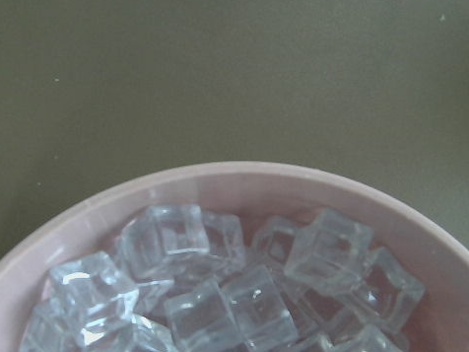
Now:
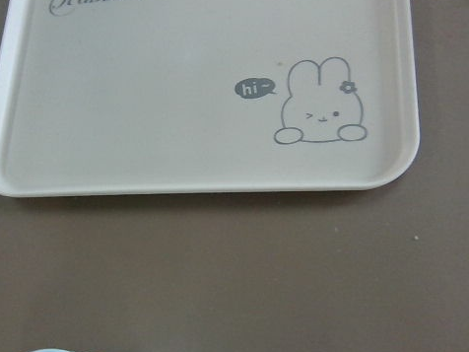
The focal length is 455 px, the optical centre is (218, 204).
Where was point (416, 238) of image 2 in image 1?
out of view
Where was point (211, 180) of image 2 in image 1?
out of view
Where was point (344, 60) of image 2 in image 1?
out of view
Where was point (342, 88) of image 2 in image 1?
out of view
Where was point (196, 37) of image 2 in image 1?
out of view
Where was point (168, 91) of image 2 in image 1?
out of view
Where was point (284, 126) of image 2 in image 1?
out of view
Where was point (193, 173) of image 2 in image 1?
out of view
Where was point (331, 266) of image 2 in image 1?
out of view
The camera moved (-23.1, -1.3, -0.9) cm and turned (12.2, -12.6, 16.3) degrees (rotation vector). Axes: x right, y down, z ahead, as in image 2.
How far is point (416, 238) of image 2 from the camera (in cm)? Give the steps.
In image 1: out of view, so can't triangulate
Estimated depth ≈ 27.6 cm
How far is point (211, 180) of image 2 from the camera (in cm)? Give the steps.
In image 1: out of view, so can't triangulate
Estimated depth ≈ 31.0 cm
